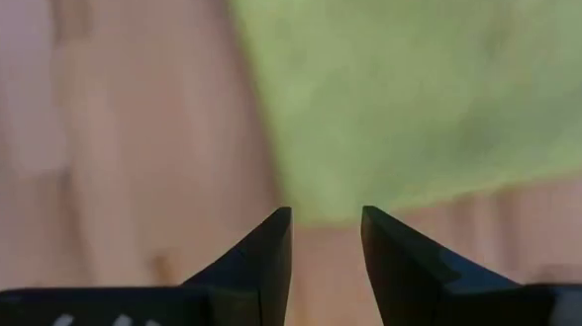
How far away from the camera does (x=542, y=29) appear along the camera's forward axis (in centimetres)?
11.9

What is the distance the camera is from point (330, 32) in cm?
14.2

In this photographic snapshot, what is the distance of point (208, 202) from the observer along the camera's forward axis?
167 millimetres

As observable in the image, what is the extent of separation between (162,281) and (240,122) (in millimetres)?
100

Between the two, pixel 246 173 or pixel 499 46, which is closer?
pixel 499 46

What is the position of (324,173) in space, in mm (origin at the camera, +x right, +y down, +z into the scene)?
(15, 5, 148)

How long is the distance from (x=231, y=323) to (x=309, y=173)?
11.1cm

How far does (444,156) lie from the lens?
133mm

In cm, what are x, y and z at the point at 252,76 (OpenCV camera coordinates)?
(-1.8, -4.1, 15.5)

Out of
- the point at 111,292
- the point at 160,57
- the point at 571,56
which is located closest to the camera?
the point at 111,292

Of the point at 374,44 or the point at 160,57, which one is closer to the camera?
the point at 374,44

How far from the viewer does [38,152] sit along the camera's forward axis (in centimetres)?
20.1

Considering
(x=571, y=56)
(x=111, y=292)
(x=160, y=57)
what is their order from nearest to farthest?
1. (x=111, y=292)
2. (x=571, y=56)
3. (x=160, y=57)

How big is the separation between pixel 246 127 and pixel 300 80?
0.113ft

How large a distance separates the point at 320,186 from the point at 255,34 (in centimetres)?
7.8

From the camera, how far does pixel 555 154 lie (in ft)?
0.397

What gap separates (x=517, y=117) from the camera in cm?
12.4

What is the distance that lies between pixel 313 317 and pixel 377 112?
0.102m

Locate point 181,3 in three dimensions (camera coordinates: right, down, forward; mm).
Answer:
(-55, -81, 163)

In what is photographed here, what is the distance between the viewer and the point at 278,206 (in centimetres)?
15.6

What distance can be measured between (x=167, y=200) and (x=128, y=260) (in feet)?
0.153

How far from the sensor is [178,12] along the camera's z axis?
16.4 centimetres

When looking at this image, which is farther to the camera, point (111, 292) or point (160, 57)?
point (160, 57)
